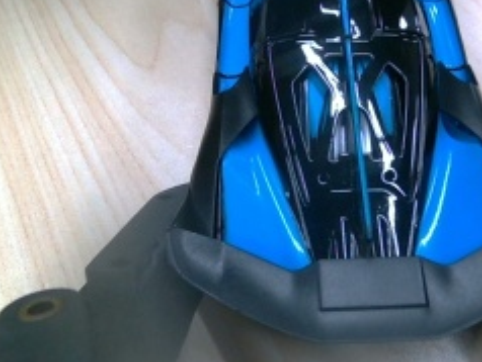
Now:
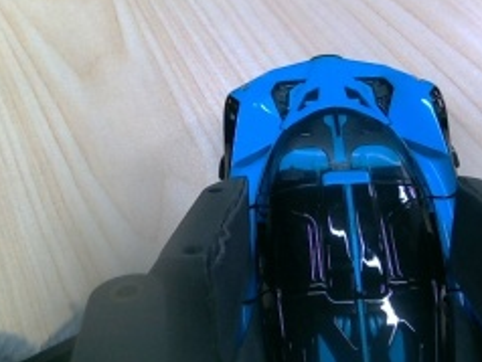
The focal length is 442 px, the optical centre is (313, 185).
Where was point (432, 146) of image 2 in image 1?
out of view
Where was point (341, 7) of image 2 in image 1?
out of view
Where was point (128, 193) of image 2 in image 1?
[126, 31]
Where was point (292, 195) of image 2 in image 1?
out of view
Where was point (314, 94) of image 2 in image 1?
out of view
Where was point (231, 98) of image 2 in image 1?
out of view
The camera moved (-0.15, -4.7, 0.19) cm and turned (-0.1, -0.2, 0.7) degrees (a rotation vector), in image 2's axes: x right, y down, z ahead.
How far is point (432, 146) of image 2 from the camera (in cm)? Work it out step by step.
In image 1: out of view, so can't triangulate
Estimated depth: about 10.7 cm
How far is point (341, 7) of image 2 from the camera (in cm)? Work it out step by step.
In image 1: out of view, so can't triangulate
Estimated depth: about 19.1 cm
